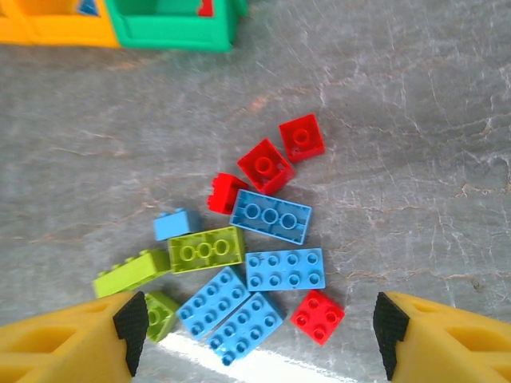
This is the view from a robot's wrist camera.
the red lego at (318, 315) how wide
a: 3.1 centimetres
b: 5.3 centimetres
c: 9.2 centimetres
a
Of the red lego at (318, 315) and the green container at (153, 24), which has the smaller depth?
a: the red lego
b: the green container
a
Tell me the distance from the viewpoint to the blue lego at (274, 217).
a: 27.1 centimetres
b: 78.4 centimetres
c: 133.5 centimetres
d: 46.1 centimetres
a
